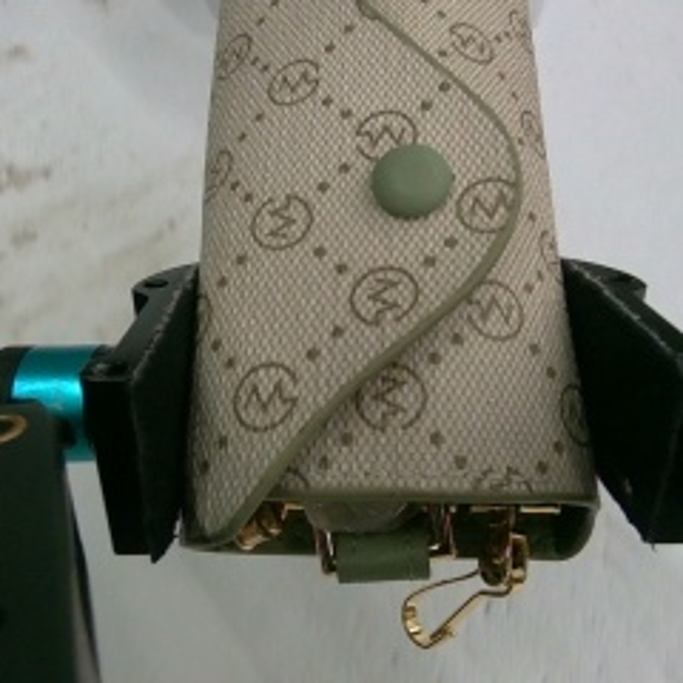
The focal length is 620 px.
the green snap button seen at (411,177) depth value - 9.3 cm
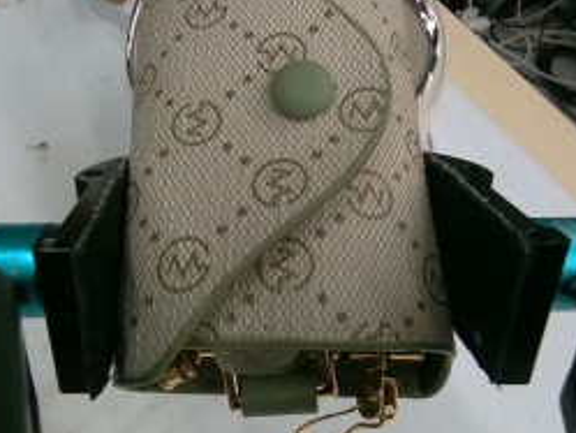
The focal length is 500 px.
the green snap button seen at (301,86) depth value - 9.4 cm
